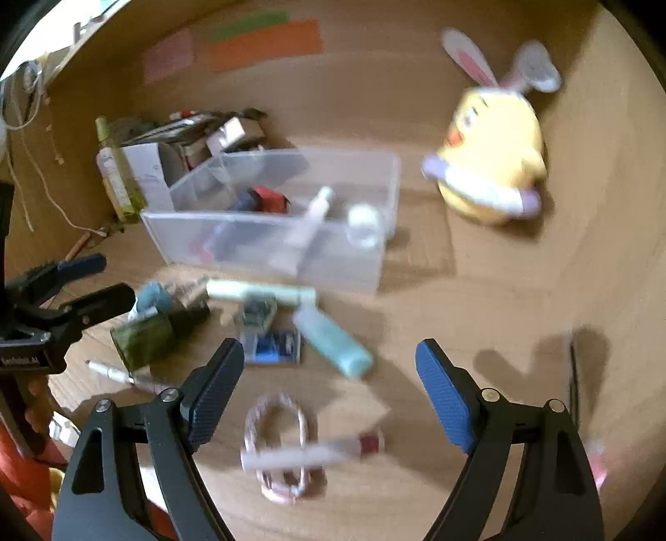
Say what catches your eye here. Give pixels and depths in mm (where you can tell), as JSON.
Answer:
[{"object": "coiled pink cable", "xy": [279, 445]}, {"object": "light blue tube", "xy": [333, 341], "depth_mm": 180}]

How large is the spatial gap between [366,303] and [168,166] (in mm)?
359

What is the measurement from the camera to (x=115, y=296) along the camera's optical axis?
11.7 centimetres

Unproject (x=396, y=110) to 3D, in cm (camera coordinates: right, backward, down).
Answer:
(10.5, -32.7, -25.8)

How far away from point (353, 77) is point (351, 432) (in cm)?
43.6

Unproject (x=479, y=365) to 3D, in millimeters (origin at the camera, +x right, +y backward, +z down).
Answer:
(119, -168, 69)

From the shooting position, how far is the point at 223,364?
0.088 meters

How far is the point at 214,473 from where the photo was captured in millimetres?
123

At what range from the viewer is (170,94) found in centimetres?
34.8

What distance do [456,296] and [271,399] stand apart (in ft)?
0.592

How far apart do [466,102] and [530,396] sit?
0.318 meters

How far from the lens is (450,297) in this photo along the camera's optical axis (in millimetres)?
217

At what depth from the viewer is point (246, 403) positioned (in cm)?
16.3

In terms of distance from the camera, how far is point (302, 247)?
0.202 meters

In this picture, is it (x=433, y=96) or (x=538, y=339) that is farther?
(x=433, y=96)

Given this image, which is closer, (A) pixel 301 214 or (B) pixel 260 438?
(B) pixel 260 438

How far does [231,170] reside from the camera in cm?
33.9

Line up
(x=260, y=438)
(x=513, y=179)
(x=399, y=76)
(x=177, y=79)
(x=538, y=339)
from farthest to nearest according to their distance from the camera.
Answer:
(x=177, y=79) > (x=399, y=76) > (x=513, y=179) > (x=538, y=339) > (x=260, y=438)
